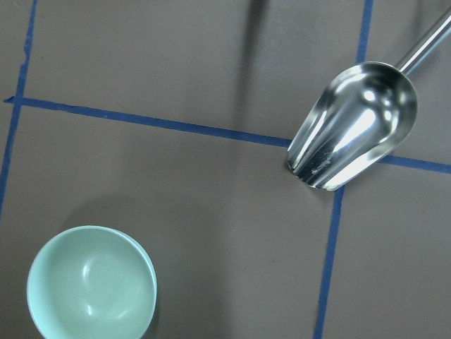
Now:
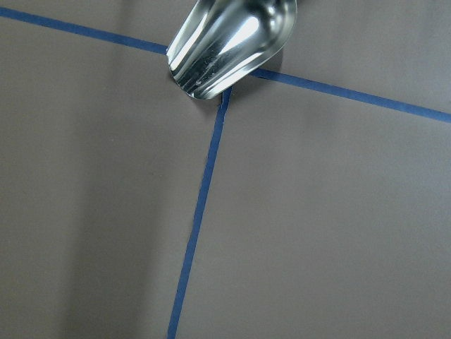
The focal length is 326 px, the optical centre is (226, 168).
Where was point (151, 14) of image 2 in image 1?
[265, 110]
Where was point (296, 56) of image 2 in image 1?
[408, 138]
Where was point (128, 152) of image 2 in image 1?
[250, 241]
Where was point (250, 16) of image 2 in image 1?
[366, 109]
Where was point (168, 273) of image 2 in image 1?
out of view
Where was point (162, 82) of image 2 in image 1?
[279, 173]
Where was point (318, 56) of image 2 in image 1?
[431, 136]
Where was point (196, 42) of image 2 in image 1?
[315, 137]
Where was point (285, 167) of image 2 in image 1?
[407, 248]
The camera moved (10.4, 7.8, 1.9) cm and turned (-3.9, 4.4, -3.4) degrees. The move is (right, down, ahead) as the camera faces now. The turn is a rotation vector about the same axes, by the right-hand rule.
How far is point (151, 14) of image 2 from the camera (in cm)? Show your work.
In image 1: (265, 110)
Lens distortion: small
Without the rotation = (265, 110) rotated by (3.9, -4.4, 3.4) degrees = (244, 89)
Disparity in x = 244 - 151 = 93 px
Pixels from centre = 244 - 226 = 18 px
Depth = (focal length * move right - pixels from centre * move ahead) / disparity = (326 * 10.4 - 18 * 1.9) / 93 = (3390.4 - 34.2) / 93 = 3356.2 / 93 = 36.1 cm
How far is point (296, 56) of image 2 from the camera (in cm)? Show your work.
In image 1: (408, 138)
Lens distortion: small
Without the rotation = (408, 138) rotated by (3.9, -4.4, 3.4) degrees = (380, 127)
Disparity in x = 380 - 296 = 84 px
Pixels from centre = 380 - 226 = 154 px
Depth = (focal length * move right - pixels from centre * move ahead) / disparity = (326 * 10.4 - 154 * 1.9) / 84 = (3390.4 - 292.6) / 84 = 3097.8 / 84 = 36.9 cm
